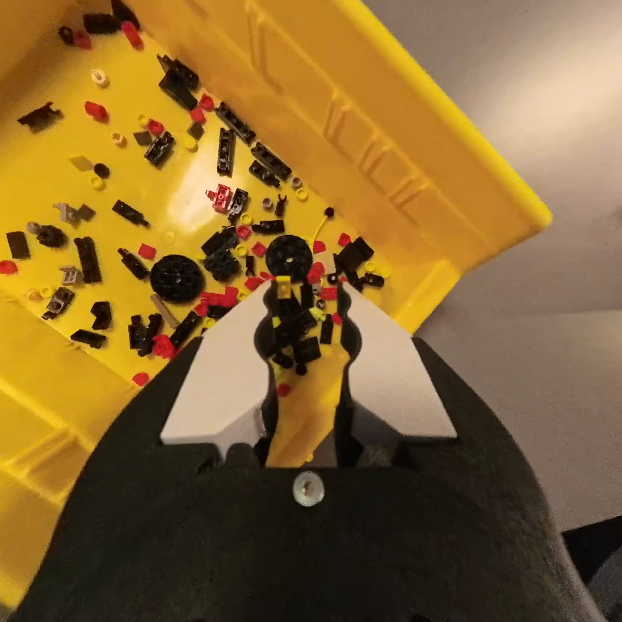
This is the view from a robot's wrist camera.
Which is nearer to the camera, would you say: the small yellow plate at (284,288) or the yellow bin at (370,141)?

the yellow bin

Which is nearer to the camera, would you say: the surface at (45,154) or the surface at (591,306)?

the surface at (45,154)

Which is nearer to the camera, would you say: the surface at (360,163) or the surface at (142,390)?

the surface at (142,390)

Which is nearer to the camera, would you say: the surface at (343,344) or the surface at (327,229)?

the surface at (343,344)

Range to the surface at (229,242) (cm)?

17.3 cm

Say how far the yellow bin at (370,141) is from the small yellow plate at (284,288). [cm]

9.1 cm

